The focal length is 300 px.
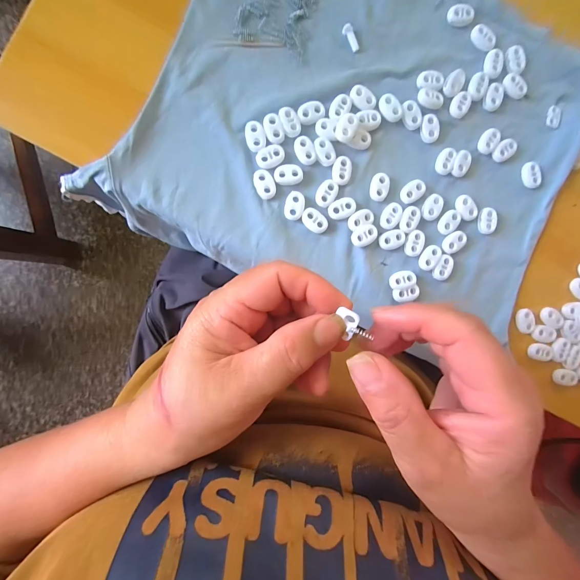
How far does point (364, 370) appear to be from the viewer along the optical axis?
0.13 meters

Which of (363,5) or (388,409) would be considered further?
(363,5)

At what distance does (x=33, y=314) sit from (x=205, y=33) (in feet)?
2.55

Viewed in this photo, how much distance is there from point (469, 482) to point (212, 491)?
0.401 feet

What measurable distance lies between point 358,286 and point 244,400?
0.15 metres

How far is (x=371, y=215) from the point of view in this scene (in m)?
0.24

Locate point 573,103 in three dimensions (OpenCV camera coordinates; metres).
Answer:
(0.247, -0.162, 0.263)

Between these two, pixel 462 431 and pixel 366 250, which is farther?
pixel 366 250

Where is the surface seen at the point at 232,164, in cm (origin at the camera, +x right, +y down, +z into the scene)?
(-4.4, -9.6, 23.2)

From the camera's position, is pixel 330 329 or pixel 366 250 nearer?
pixel 330 329

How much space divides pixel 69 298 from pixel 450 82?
2.774 ft

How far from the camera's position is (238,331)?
0.471 feet

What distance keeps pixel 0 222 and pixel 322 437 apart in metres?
0.89

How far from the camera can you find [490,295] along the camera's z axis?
0.26 metres

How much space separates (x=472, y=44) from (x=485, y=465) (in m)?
0.32

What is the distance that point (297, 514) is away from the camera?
0.502ft

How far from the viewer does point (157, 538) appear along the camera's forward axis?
5.42 inches

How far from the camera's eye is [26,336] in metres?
0.72

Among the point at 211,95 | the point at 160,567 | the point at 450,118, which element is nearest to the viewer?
the point at 160,567

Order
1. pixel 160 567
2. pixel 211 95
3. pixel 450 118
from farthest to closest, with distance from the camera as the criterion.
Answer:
pixel 450 118 → pixel 211 95 → pixel 160 567

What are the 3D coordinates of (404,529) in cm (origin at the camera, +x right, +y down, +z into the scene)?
(6.1, 12.7, 16.0)

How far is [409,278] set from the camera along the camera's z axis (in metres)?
0.25

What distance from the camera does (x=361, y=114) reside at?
9.46 inches
